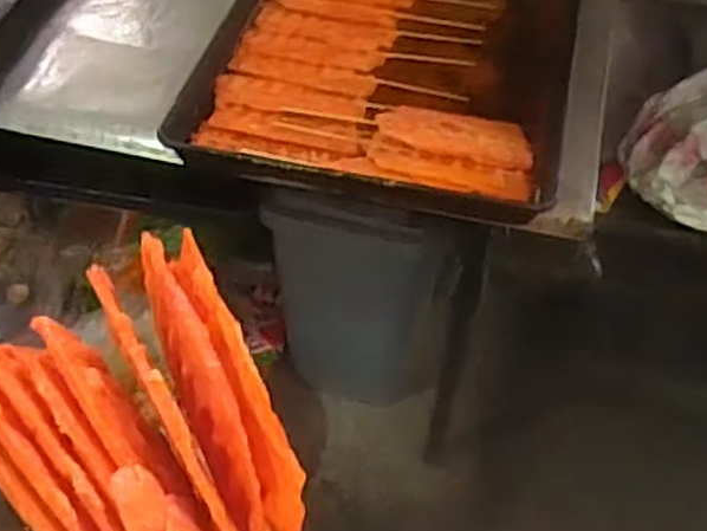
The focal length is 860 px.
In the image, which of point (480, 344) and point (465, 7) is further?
point (480, 344)

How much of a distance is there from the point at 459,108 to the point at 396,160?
119mm

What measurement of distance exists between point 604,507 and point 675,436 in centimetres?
20.2

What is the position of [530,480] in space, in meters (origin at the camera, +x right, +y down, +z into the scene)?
(0.362, 0.440, 1.783)

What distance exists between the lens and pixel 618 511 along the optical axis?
1748mm

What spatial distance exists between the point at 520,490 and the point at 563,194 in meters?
1.064

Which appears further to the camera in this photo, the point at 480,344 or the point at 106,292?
the point at 480,344

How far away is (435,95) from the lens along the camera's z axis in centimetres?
96.6

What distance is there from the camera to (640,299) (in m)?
1.708

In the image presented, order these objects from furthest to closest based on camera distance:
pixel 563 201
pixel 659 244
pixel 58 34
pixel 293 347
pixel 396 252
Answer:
1. pixel 659 244
2. pixel 293 347
3. pixel 396 252
4. pixel 58 34
5. pixel 563 201

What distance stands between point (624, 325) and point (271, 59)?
1.041m

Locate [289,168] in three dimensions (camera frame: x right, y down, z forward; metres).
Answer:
(-0.064, -0.097, 0.859)

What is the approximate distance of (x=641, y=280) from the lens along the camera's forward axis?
1.694m

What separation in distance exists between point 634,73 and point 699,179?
0.262 meters

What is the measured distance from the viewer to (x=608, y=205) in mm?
1624

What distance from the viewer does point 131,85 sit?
3.332 ft

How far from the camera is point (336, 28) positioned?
102.9 cm

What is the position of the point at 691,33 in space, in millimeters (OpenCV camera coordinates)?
(650, -446, 1647)

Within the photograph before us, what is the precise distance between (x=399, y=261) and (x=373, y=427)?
12.08 inches

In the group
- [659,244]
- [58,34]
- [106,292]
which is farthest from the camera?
[659,244]

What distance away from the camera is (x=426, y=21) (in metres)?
1.039

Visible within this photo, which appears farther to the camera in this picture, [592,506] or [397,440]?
[592,506]

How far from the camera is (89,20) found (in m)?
1.079
